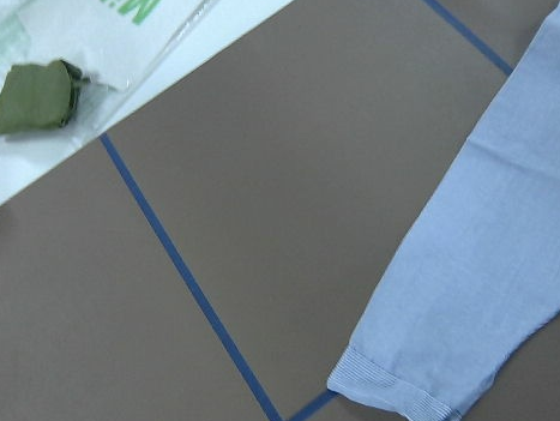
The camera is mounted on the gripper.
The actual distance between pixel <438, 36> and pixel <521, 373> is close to 38.9 cm.
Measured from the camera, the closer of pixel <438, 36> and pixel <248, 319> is pixel <248, 319>.
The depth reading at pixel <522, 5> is 63.5 cm.
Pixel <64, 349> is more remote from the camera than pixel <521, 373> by 13.1 cm.
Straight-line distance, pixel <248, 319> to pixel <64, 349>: 20.3 cm.
